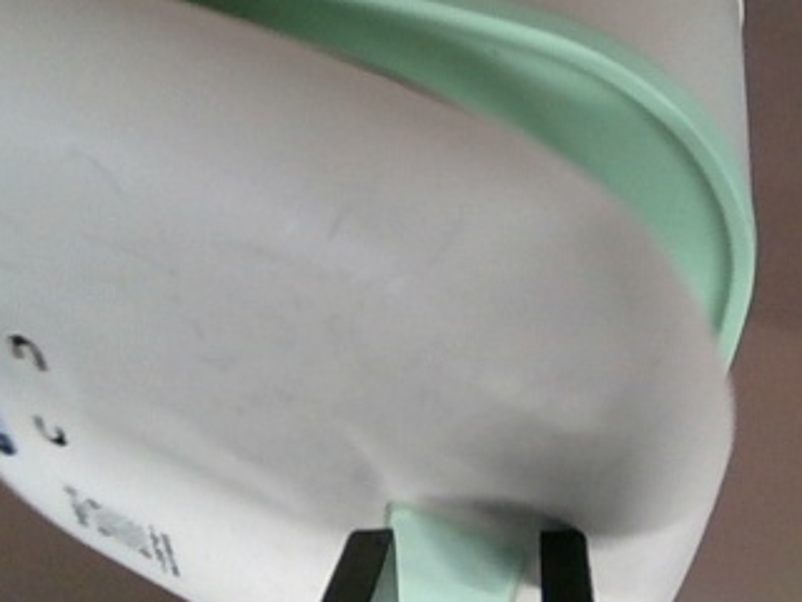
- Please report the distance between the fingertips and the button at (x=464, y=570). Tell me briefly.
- About 0.7 centimetres.
